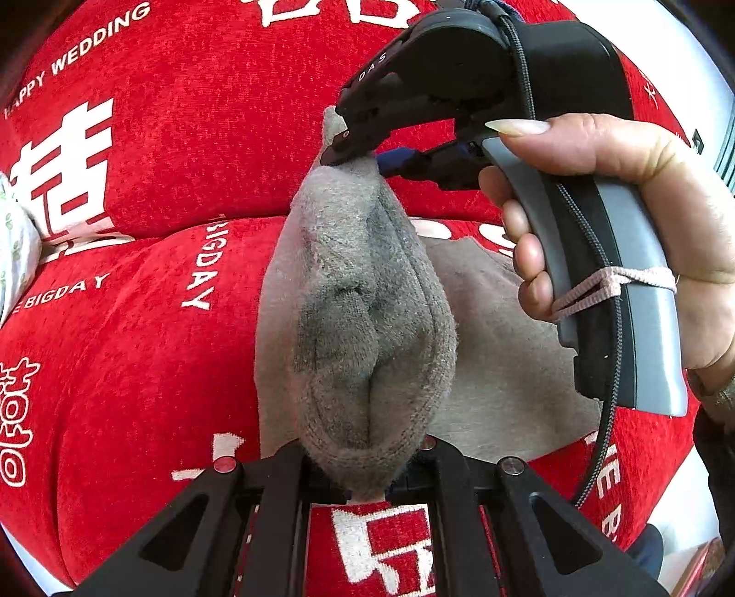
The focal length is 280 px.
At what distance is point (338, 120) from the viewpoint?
0.17m

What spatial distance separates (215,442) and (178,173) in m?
0.33

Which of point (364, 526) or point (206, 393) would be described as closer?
point (364, 526)

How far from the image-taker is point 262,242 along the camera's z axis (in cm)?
33.1

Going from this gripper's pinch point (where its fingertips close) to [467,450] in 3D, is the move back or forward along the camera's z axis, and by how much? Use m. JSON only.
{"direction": "forward", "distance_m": 0.045}

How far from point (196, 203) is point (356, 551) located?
42.5 cm

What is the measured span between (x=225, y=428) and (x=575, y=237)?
0.22 m

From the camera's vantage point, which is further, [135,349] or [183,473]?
[135,349]

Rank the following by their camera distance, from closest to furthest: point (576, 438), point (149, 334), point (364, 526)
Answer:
1. point (364, 526)
2. point (576, 438)
3. point (149, 334)

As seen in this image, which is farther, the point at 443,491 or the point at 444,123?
the point at 444,123

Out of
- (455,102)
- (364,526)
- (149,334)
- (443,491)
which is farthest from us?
(149,334)

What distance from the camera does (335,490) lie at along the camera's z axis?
6.8 centimetres

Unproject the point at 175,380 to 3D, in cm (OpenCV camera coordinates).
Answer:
(-15.7, 5.4, 18.6)

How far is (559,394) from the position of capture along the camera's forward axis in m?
0.21

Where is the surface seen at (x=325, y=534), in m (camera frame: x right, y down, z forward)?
(-0.027, 0.133, 0.132)

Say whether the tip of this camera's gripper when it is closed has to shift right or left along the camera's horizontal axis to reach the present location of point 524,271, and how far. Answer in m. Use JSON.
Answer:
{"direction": "right", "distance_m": 0.053}

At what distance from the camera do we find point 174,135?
24.6 centimetres

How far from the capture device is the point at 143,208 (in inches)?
11.57

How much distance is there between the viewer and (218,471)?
6.3 cm

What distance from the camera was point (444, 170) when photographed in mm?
153

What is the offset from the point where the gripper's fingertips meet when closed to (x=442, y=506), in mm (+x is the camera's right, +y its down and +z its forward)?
(17, 11, -76)

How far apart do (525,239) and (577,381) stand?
5.1cm

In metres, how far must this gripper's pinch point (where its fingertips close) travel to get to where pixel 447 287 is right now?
0.19

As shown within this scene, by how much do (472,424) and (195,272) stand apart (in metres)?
0.32

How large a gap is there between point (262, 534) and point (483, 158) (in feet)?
0.52

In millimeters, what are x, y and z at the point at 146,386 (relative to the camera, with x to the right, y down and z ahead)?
(-186, 61, 176)

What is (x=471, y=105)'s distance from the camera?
0.296 feet
